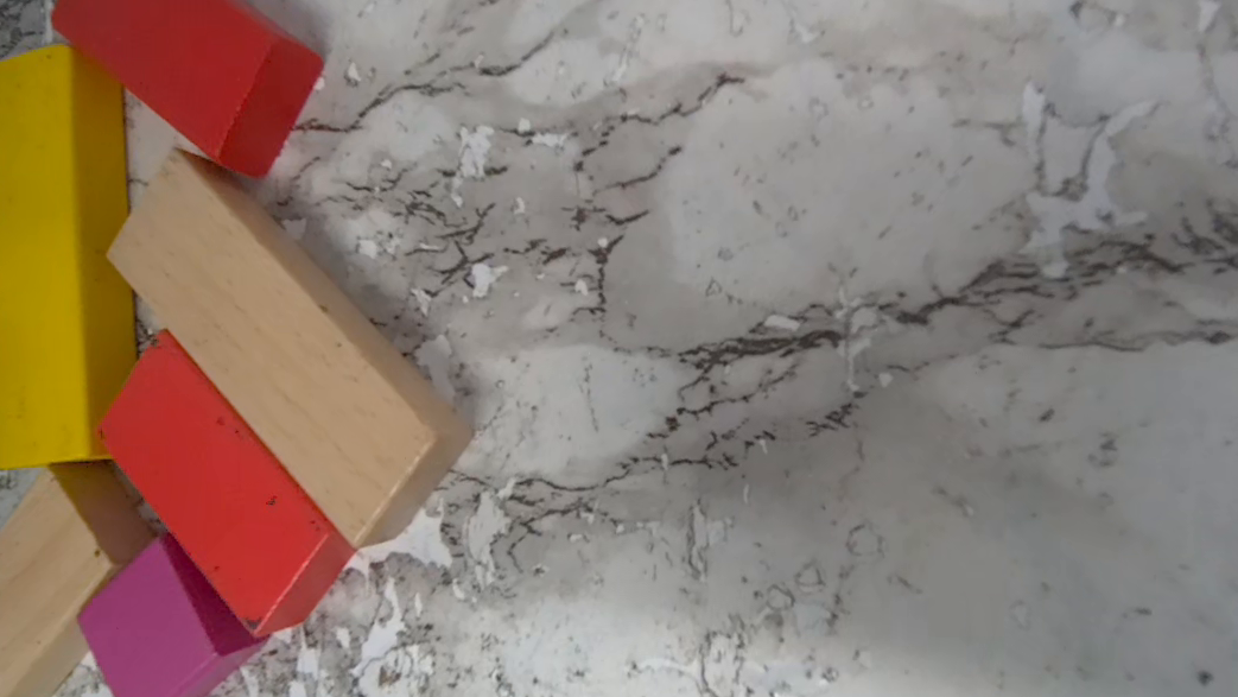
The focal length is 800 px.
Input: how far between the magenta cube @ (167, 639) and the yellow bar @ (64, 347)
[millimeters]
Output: 68
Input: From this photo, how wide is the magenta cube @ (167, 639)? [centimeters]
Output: 3.2
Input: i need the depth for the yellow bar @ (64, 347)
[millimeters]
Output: 185
